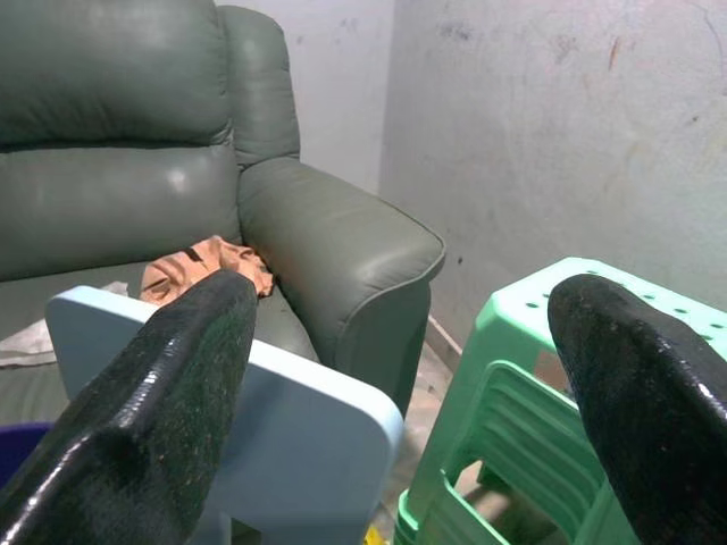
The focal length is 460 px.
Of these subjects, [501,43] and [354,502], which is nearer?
[354,502]

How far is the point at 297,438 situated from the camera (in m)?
0.37

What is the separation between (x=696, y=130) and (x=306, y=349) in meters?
0.66

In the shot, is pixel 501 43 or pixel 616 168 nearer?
pixel 616 168

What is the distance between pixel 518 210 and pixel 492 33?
1.285 ft

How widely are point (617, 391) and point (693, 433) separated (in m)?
0.02

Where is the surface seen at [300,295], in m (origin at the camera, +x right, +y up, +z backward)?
(-0.106, -0.054, -0.793)

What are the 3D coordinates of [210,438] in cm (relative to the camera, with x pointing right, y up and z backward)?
(-2.5, -2.9, -7.5)

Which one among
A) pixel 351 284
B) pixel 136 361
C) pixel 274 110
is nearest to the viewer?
pixel 136 361

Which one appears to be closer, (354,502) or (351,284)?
(354,502)

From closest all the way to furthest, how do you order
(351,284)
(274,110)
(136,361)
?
(136,361) → (351,284) → (274,110)

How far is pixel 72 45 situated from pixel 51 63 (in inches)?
1.97

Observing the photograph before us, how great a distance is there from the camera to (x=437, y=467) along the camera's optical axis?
2.317 ft

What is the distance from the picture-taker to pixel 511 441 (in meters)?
0.59

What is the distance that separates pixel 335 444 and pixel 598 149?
2.334 feet

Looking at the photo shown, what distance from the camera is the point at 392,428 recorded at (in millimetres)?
339

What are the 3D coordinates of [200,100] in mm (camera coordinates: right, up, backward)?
(-348, 354, -994)

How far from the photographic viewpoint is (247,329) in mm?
95

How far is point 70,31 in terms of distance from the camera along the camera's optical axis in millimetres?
882

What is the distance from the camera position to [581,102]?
2.700 ft

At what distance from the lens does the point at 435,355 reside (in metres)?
1.40

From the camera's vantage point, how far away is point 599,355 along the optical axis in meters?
0.08

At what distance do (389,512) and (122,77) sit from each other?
102.5 centimetres
